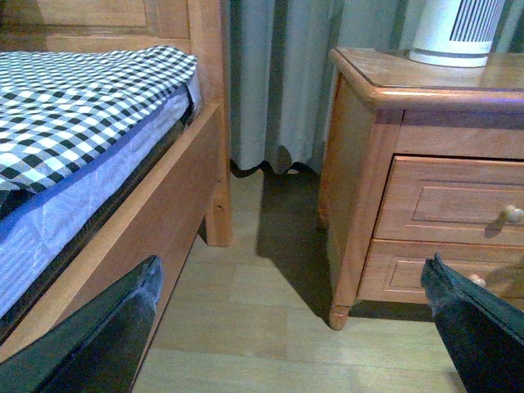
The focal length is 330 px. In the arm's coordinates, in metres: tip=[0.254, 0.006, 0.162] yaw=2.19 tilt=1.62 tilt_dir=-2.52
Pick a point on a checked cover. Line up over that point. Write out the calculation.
Checked cover: pixel (74, 98)
Going straight down, the gripper lands: below the picture
Offset right in the picture ≈ -0.208 m
Offset up in the picture ≈ 0.276 m
Picture right, in the arm's axes = (cos(yaw), sin(yaw)) = (cos(2.19), sin(2.19)) = (-0.580, 0.814)
Picture up, in the arm's axes = (-sin(yaw), cos(yaw)) = (-0.814, -0.580)
Move = offset right × picture right + offset up × picture up = -0.208 × (-0.580, 0.814) + 0.276 × (-0.814, -0.580) = (-0.104, -0.329) m
Target = tip + move = (0.254, 0.006) + (-0.104, -0.329) = (0.150, -0.323) m
Length of the move = √((-0.104)² + (-0.329)²) = 0.345 m
Lined up to begin with (within 0.02 m)? 0.345 ≥ 0.02, so no
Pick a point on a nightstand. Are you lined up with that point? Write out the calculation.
Nightstand: pixel (360, 163)
Going straight down, the gripper lands: below the picture
Offset right in the picture ≈ 0.139 m
Offset up in the picture ≈ 0.369 m
Picture right, in the arm's axes = (cos(yaw), sin(yaw)) = (cos(2.19), sin(2.19)) = (-0.580, 0.814)
Picture up, in the arm's axes = (-sin(yaw), cos(yaw)) = (-0.814, -0.580)
Move = offset right × picture right + offset up × picture up = 0.139 × (-0.580, 0.814) + 0.369 × (-0.814, -0.580) = (-0.381, -0.101) m
Target = tip + move = (0.254, 0.006) + (-0.381, -0.101) = (-0.127, -0.095) m
Length of the move = √((-0.381)² + (-0.101)²) = 0.394 m
Lined up (within 0.02 m)? 0.394 ≥ 0.02, so no
